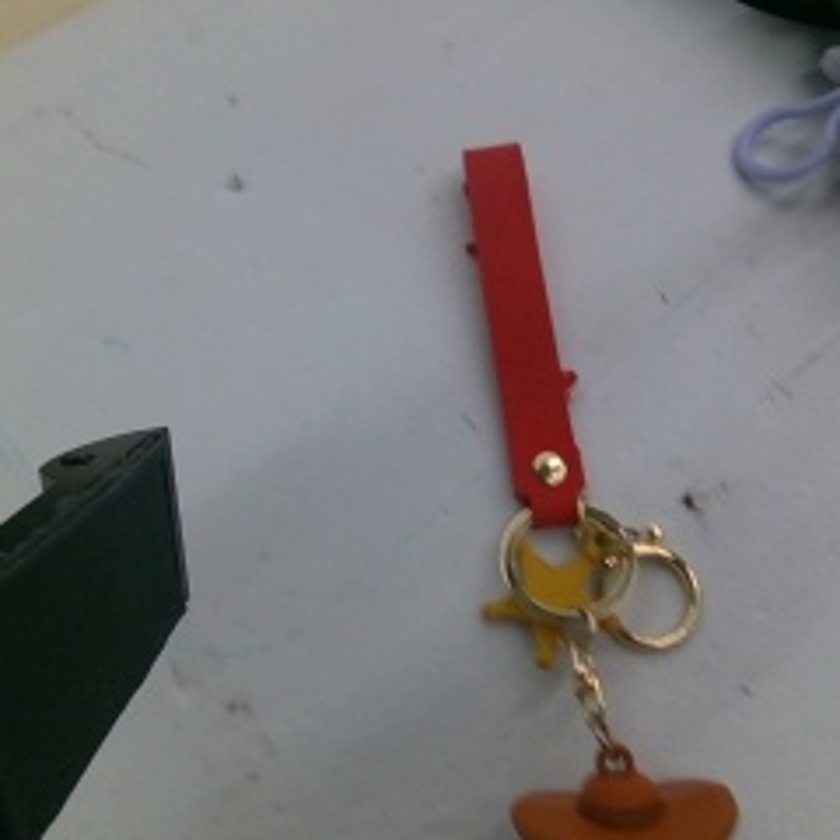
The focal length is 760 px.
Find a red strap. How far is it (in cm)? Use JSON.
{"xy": [537, 383], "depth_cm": 18.9}
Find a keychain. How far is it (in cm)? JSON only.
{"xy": [561, 600], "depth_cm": 17.2}
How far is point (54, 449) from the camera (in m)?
0.188
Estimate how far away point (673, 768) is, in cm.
16.1
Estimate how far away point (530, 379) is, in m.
0.189
